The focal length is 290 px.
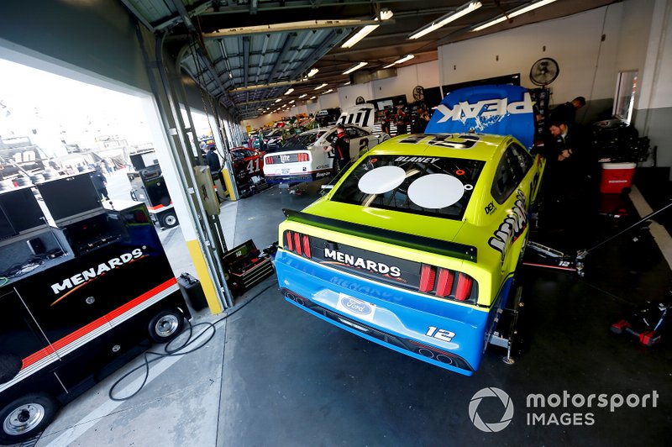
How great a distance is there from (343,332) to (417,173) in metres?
1.68

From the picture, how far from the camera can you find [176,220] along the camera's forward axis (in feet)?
23.7

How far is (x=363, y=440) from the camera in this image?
6.34 ft

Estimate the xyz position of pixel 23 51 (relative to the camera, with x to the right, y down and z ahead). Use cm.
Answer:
(-147, -81, 137)

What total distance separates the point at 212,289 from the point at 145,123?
188cm

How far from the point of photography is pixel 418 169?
8.40 ft

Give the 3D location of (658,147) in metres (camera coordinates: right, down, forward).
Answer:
(6.39, -1.50, 5.76)

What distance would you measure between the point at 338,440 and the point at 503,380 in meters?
1.31

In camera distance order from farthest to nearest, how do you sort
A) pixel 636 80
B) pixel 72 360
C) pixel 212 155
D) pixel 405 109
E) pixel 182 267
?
pixel 405 109, pixel 212 155, pixel 636 80, pixel 182 267, pixel 72 360

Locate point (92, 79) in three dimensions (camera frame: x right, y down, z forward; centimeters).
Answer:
(-163, -97, 195)

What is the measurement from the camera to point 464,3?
5816 millimetres

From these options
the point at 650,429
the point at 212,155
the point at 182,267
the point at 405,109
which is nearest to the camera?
the point at 650,429

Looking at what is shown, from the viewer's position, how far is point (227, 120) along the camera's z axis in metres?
18.4

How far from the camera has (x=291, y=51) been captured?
19.5 feet

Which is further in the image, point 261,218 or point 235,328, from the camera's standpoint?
point 261,218

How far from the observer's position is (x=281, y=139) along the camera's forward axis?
1480 cm

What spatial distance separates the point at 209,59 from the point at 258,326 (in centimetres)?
400

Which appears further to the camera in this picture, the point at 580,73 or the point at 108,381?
the point at 580,73

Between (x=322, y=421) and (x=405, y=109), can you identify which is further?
(x=405, y=109)

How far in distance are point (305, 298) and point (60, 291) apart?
79.2 inches

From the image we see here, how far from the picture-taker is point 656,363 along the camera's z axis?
7.13ft

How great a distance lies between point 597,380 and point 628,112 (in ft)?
30.1

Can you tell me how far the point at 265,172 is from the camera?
25.6ft
